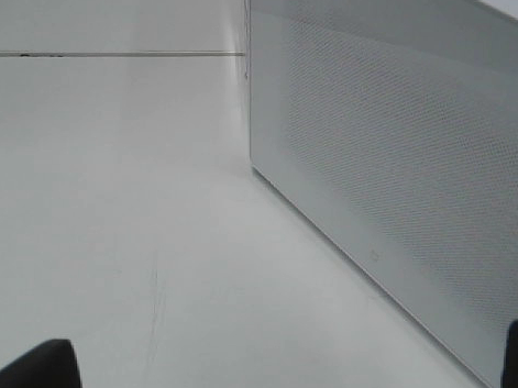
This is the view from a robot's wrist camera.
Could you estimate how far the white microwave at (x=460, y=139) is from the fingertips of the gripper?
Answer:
23.3 centimeters
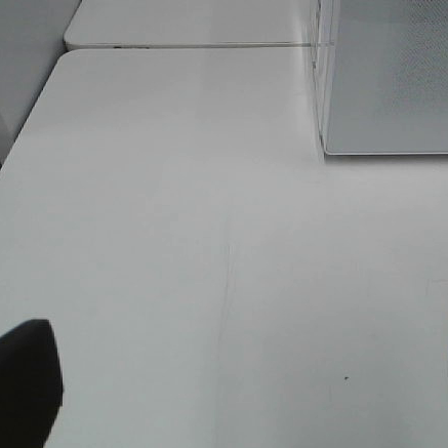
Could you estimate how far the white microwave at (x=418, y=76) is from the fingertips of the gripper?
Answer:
40.9 centimeters
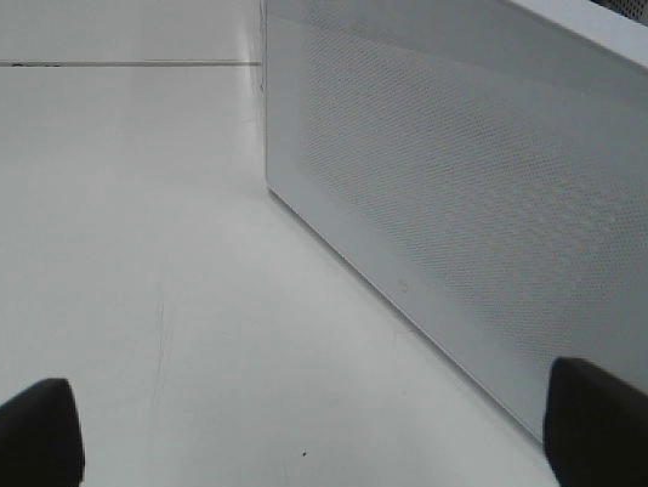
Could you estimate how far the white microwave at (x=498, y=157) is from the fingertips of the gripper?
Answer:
23.3 centimeters
